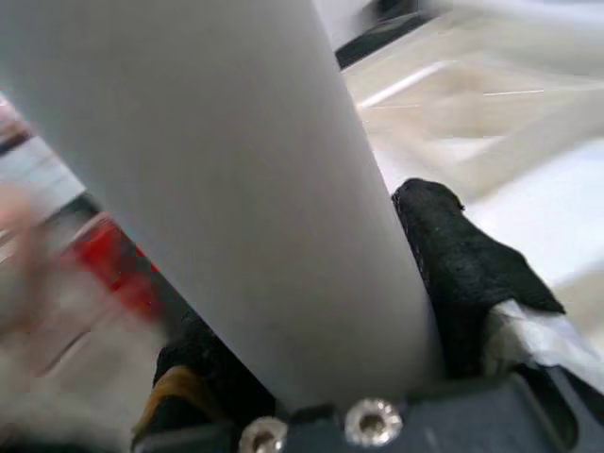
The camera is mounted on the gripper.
- how far is it pixel (552, 384) to pixel (320, 72)
Answer in centimeters.
= 6.1
- Could you estimate how far pixel (321, 238) is from the camera? Answer in centimeters.
= 6.0
- How distant is pixel (426, 318) from pixel (192, 48)? Answer in centimeters.
= 5.2
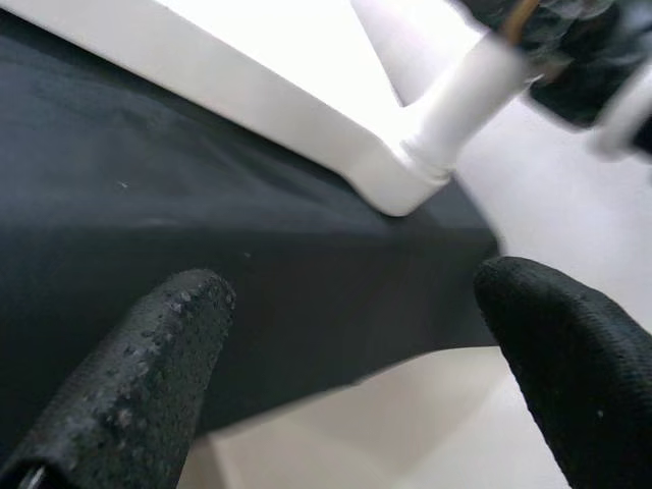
- how far is it pixel (165, 396) to pixel (153, 155)
Answer in centimeters.
= 11.8
- Could you estimate how far pixel (469, 234) is from the camera? Answer in centimeters.
= 31.5
- How distant is pixel (101, 83) from pixel (199, 158)? Answer in centimeters.
= 4.5
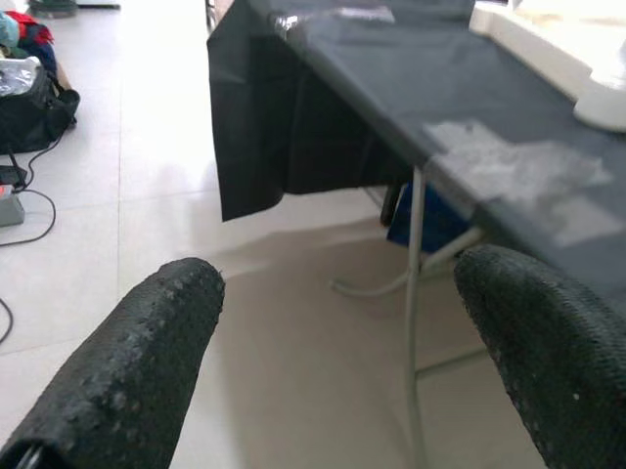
- how far is it pixel (525, 263) to pixel (116, 272)
Answer in centimeters.
= 110.6
- Could you estimate how far pixel (465, 34) is from the camera? Answer in centimeters.
= 58.5
- How distant is pixel (465, 34) from pixel (487, 252)? Answer in centimeters.
= 60.2
